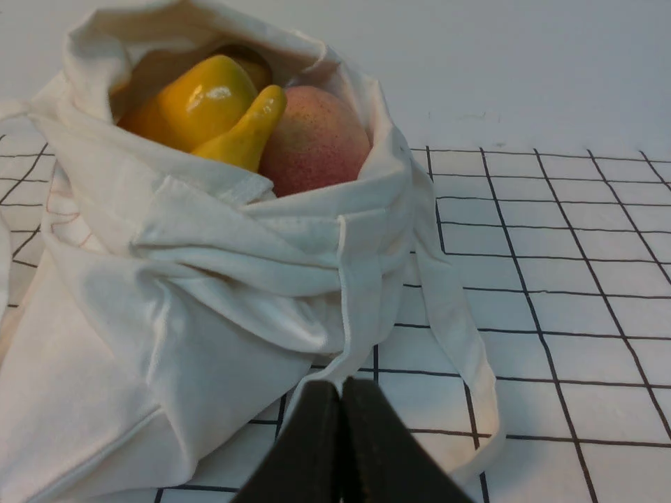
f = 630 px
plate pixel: not visible
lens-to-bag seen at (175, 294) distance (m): 0.253
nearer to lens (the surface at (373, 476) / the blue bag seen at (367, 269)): not visible
